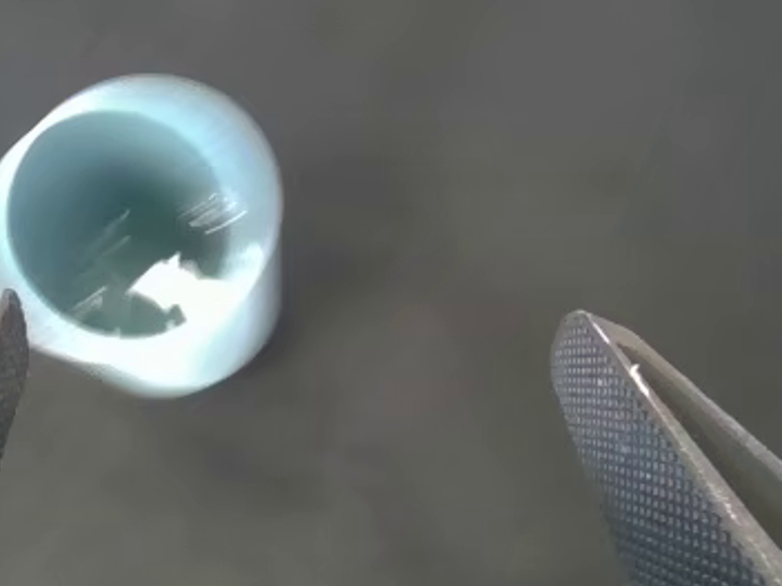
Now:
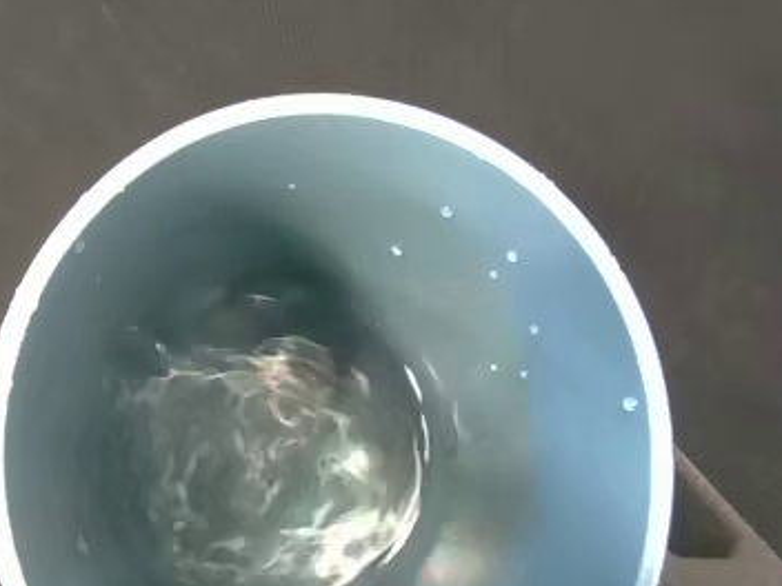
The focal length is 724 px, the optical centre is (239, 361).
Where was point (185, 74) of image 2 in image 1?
[158, 60]
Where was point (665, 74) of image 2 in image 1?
[487, 35]
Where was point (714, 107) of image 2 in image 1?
[521, 55]
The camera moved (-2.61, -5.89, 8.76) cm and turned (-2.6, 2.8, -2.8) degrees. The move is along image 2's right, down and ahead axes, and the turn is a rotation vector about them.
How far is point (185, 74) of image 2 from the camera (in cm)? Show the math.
Same point in image 1: (158, 60)
Lens distortion: small
With the camera's turn undone = (158, 60) rotated by (2.6, -2.8, 2.8) degrees = (136, 14)
Disparity in y = 14 - 74 = -60 px
Pixels from centre = 14 - 361 = -347 px
Depth = (focal length * move down - pixels from centre * move ahead) / disparity = (724 * (-5.89) - (-347) * 8.76) / (-60) = (-4264.36 - (-3039.72)) / (-60) = -1224.64 / (-60) = 20.4 cm
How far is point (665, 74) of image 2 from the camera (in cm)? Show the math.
Same point in image 1: (487, 35)
Lens distortion: small
With the camera's turn undone = (487, 35) rotated by (2.6, -2.8, 2.8) degrees = (469, 12)
Disparity in x = 469 - 665 = -196 px
Pixels from centre = 469 - 239 = 230 px
Depth = (focal length * move right - pixels from centre * move ahead) / disparity = (724 * (-2.61) - 230 * 8.76) / (-196) = (-1889.64 - 2014.8) / (-196) = -3904.44 / (-196) = 19.9 cm
